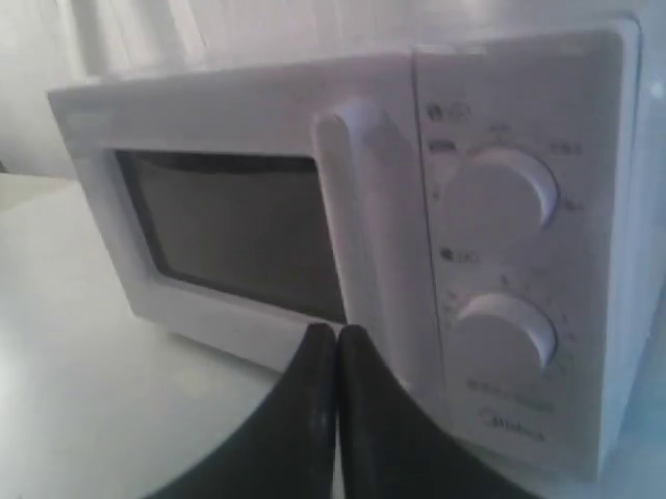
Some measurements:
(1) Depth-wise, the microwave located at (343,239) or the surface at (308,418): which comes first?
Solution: The surface at (308,418)
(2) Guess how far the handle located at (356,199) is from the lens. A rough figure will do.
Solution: 25 centimeters
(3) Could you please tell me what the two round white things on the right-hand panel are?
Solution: Control knobs
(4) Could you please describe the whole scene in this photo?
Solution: A white Midea microwave with a dark window, a vertical handle and two round dials sits on a pale, smooth surface. A dark, pointed shape, likely part of the gripper, rises from the bottom edge of the view. The picture is slightly blurry.
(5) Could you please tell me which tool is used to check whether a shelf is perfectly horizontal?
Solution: A spirit level
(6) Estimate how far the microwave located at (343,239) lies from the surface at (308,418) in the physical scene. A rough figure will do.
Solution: 19 centimeters
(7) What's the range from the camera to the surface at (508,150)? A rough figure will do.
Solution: 21 centimeters
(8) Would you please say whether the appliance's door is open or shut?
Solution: Shut
